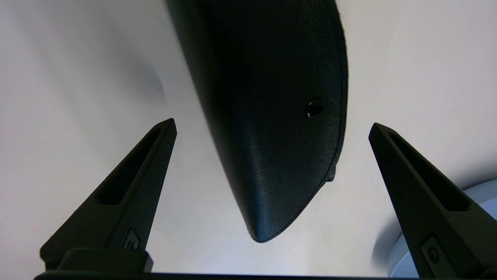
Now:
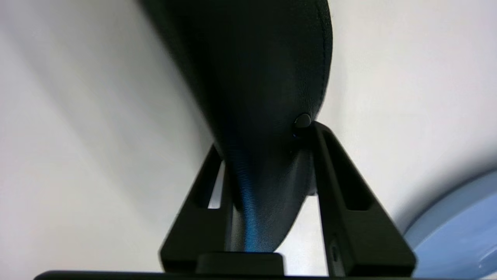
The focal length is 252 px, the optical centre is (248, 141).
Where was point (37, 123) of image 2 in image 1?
[68, 125]
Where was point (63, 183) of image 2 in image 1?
[84, 180]
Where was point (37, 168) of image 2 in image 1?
[62, 165]
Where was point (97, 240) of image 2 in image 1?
hidden
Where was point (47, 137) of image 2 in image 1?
[75, 137]
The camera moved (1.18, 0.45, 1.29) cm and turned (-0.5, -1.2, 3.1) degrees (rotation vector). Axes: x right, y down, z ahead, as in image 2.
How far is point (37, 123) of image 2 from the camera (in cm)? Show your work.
In image 1: (68, 125)
Lens distortion: small
With the camera's turn undone = (68, 125) rotated by (0.5, 1.2, -3.1) degrees = (75, 133)
Parallax in x = 75 - 37 = 38 px
Pixels from centre = 75 - 248 = -173 px
Depth = (focal length × move right - pixels from centre × move ahead) / parallax = (252 × 1.18 - (-173) × 1.29) / 38 = (297.36 - (-223.17)) / 38 = 520.53 / 38 = 13.7 cm
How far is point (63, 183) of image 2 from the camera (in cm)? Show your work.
In image 1: (84, 180)
Lens distortion: small
With the camera's turn undone = (84, 180) rotated by (0.5, 1.2, -3.1) degrees = (94, 186)
Parallax in x = 94 - 63 = 31 px
Pixels from centre = 94 - 248 = -154 px
Depth = (focal length × move right - pixels from centre × move ahead) / parallax = (252 × 1.18 - (-154) × 1.29) / 31 = (297.36 - (-198.66)) / 31 = 496.02 / 31 = 16.0 cm
